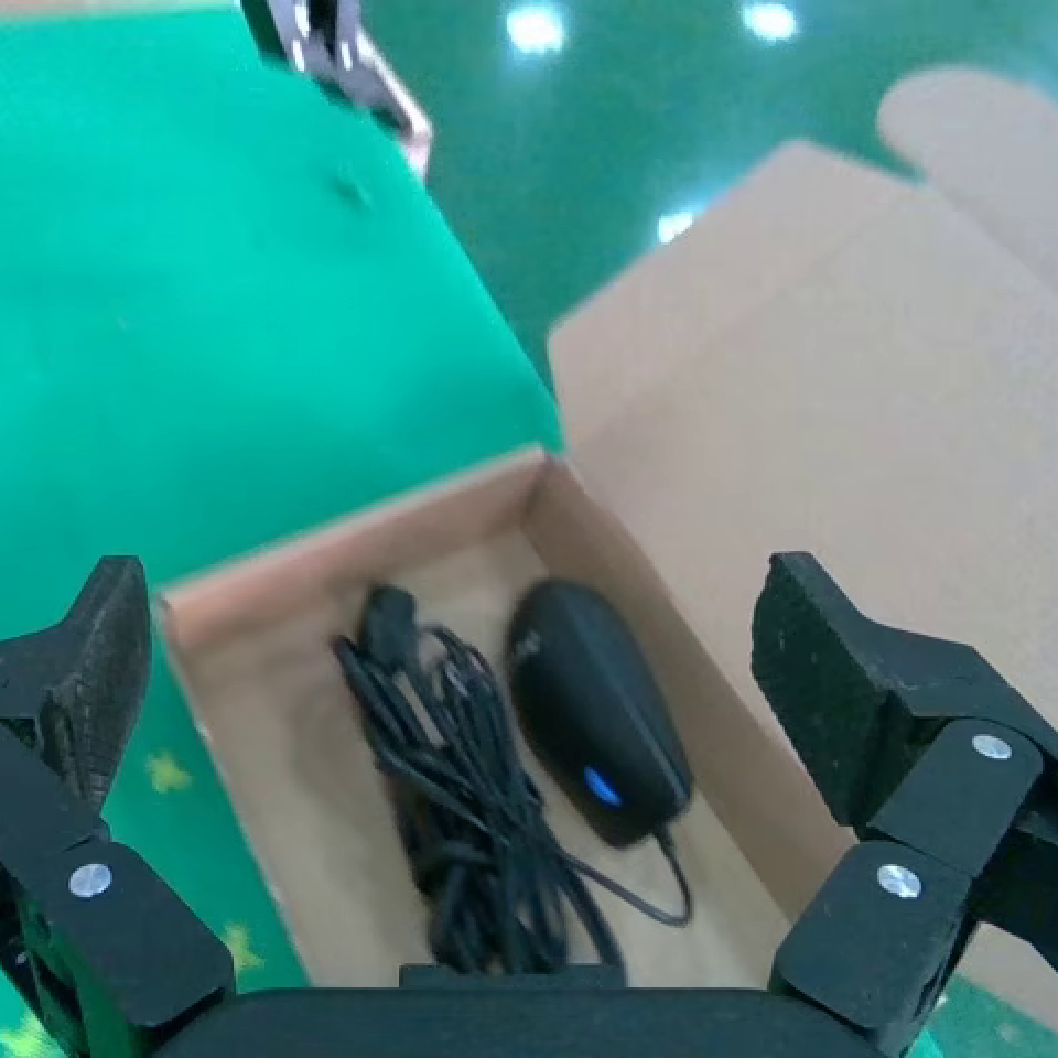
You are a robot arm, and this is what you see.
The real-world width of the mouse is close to 5 centimetres.
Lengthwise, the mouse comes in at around 10 centimetres.
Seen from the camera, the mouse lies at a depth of 35 centimetres.
